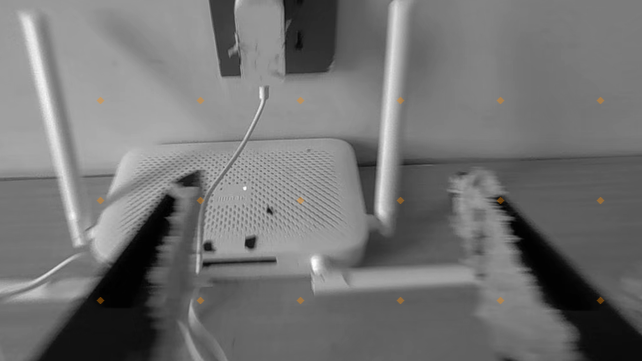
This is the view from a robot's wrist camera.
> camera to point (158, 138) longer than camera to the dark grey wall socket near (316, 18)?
Yes.
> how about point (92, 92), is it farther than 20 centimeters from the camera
Yes.
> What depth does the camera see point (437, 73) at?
33.6 centimeters.
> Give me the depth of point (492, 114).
36.8 centimeters.
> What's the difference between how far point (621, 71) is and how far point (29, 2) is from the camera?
8.1 centimeters.
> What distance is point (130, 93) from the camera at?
32.1 centimeters.
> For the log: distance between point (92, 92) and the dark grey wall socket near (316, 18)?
18.2 centimeters.
